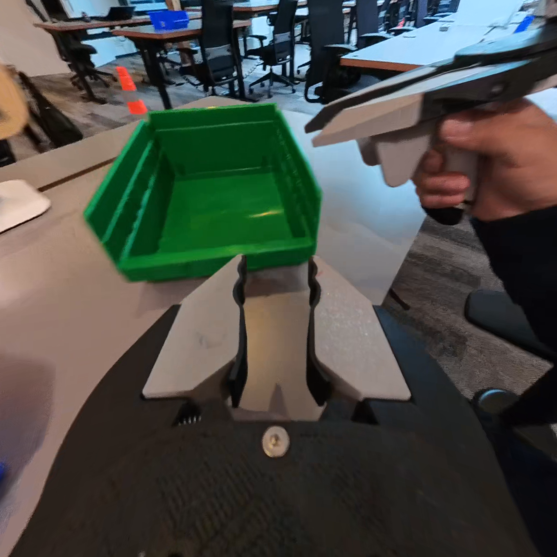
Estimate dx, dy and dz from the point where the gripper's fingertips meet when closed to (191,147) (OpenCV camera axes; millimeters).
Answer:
(-154, -216, 260)

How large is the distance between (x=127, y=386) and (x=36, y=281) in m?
0.345

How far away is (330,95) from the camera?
1.796 meters

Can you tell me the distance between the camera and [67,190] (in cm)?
42.1

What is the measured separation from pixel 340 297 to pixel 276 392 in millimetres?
144

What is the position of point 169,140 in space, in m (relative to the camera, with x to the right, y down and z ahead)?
(-0.186, -0.236, 0.400)

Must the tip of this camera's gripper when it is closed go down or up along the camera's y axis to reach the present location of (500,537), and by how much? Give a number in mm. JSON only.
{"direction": "down", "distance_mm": 59}

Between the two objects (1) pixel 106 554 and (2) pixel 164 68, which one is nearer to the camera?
(1) pixel 106 554

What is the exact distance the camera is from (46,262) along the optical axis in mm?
309

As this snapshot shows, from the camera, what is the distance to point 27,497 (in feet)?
0.540

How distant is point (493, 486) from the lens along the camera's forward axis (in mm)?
47

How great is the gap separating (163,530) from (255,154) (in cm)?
48.3

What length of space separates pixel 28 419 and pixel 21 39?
278.71 inches

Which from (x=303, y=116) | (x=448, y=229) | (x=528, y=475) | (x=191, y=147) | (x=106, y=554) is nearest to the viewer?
(x=106, y=554)

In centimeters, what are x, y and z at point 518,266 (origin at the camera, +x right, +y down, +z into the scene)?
(22.0, -1.1, 21.4)

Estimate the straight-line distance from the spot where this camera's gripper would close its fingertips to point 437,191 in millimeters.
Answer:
154

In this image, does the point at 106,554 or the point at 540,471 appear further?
the point at 540,471

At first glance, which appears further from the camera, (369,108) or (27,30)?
(27,30)

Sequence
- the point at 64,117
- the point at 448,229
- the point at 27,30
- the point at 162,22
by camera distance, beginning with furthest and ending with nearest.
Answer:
the point at 27,30
the point at 162,22
the point at 64,117
the point at 448,229

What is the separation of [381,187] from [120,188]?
1.273 feet

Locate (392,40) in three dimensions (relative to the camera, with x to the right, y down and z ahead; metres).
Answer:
(0.803, -1.681, 1.648)

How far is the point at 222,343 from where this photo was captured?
0.077 meters

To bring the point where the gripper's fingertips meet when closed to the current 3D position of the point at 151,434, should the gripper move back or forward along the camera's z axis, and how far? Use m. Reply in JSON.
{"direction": "back", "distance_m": 0.098}

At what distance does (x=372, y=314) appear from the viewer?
90 mm

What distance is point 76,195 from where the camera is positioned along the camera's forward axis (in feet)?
1.347

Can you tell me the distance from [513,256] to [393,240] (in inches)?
4.98

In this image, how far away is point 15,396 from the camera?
0.207 metres
